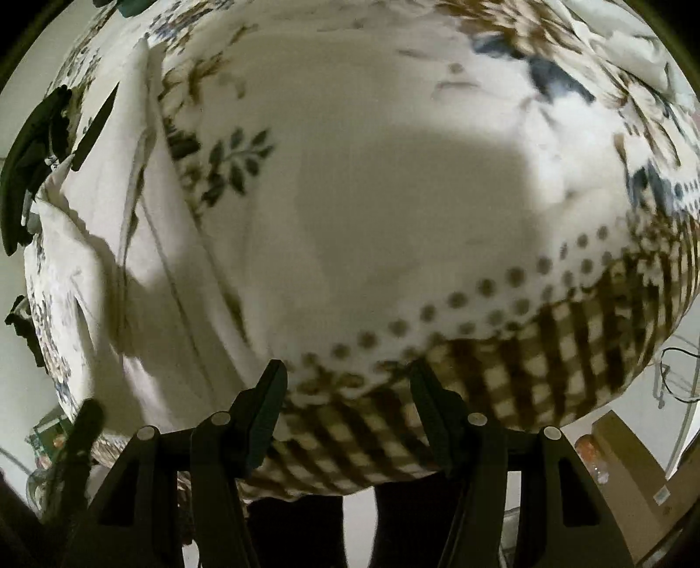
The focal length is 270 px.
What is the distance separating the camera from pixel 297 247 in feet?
0.40

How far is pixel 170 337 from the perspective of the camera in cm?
15.0

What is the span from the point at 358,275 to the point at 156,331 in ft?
0.47

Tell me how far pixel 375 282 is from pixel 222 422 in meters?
0.09

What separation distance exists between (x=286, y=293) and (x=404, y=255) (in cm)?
5.9

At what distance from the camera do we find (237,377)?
0.14 metres

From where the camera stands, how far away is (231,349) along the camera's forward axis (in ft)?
0.47

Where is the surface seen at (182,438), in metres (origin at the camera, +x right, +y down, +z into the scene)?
(-0.056, 0.049, 0.068)

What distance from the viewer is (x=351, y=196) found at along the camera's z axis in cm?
11.2

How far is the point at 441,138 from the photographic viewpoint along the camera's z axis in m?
0.10

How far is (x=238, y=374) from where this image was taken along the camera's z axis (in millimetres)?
145

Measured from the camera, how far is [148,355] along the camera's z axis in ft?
0.51

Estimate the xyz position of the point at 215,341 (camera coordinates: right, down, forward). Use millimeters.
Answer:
(-79, 28, 144)

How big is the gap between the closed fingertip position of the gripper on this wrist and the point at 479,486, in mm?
91

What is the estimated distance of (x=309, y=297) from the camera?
12.9 cm

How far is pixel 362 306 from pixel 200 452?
0.301ft

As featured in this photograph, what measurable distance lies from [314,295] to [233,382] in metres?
0.08

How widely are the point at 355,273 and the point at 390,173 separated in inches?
1.88

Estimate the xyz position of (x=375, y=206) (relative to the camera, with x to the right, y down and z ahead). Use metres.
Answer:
(0.012, -0.038, 0.112)
